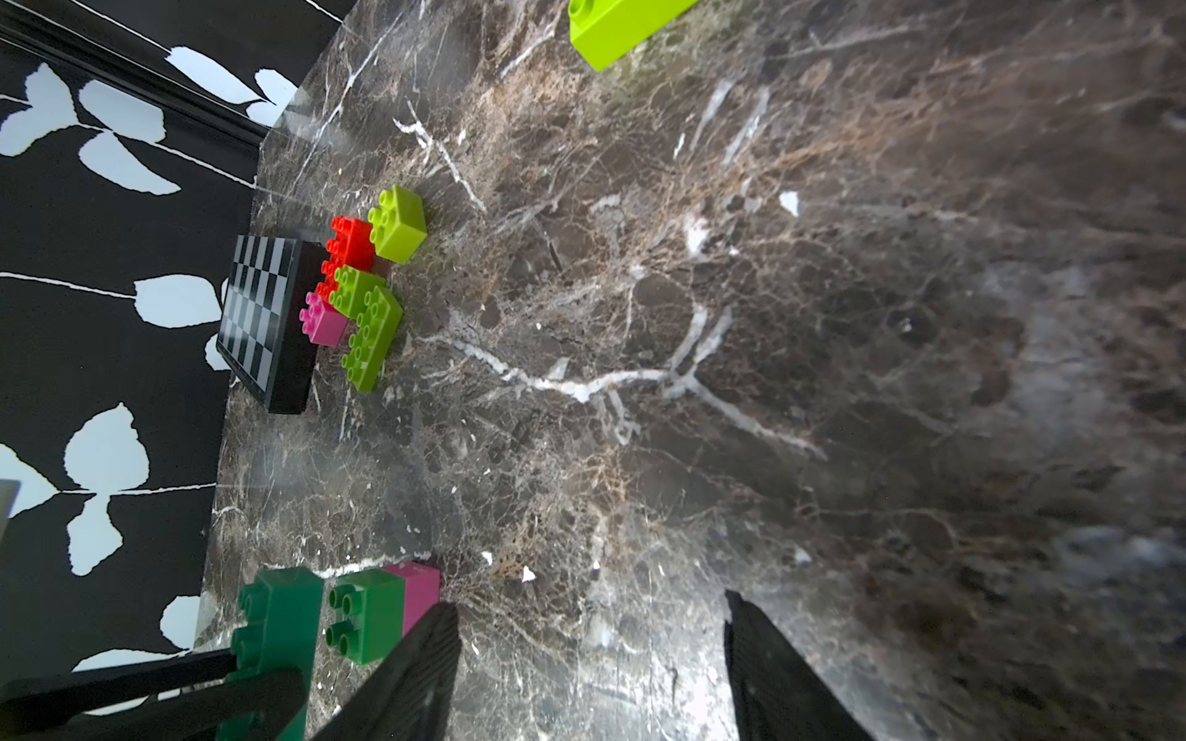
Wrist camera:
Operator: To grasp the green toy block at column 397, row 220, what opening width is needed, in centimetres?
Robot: About 3.5 cm across.
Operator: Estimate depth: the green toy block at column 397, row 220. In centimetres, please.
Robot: Roughly 25.8 cm.
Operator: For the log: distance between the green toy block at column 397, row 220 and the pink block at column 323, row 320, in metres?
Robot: The distance is about 0.124 m.
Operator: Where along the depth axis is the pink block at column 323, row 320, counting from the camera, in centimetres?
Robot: It's roughly 32.8 cm from the lens.
